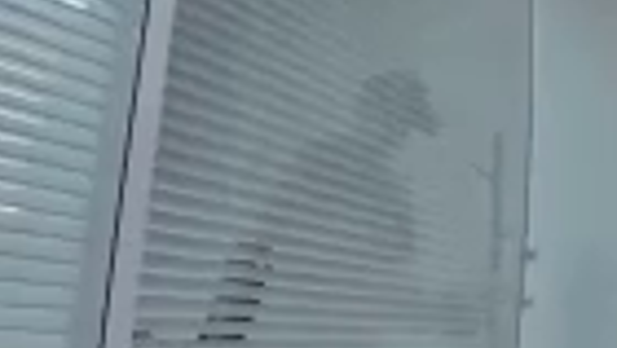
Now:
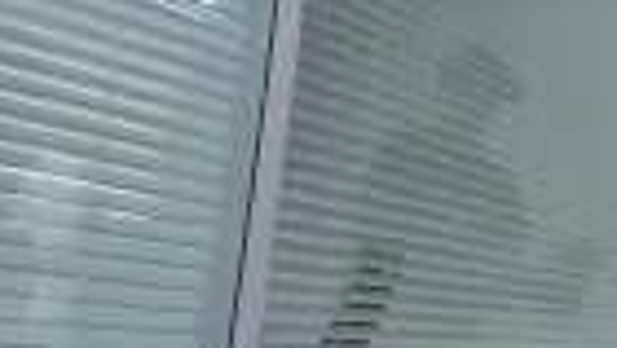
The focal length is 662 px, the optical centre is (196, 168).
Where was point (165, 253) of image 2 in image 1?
[34, 251]
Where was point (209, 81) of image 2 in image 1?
[80, 77]
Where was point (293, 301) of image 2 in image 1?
[165, 295]
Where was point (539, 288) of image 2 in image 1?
[409, 284]
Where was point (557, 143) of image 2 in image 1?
[425, 143]
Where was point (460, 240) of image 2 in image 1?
[331, 237]
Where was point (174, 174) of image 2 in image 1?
[43, 170]
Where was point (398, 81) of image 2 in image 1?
[270, 81]
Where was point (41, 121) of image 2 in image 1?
out of view
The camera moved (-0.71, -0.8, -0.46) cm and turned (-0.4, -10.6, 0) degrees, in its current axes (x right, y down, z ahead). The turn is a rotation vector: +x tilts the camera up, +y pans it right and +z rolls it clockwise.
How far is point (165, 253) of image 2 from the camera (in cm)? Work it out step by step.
In image 1: (34, 251)
Lens distortion: small
With the camera's turn undone = (34, 251) rotated by (0.4, 10.6, 0) degrees = (160, 244)
Parallax in y = 244 - 253 = -9 px, too small to triangulate
Estimated depth ~ 64.3 cm
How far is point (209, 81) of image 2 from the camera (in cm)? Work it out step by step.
In image 1: (80, 77)
Lens distortion: small
With the camera's turn undone = (80, 77) rotated by (0.4, 10.6, 0) degrees = (204, 74)
Parallax in y = 74 - 81 = -7 px, too small to triangulate
Estimated depth ~ 67.1 cm
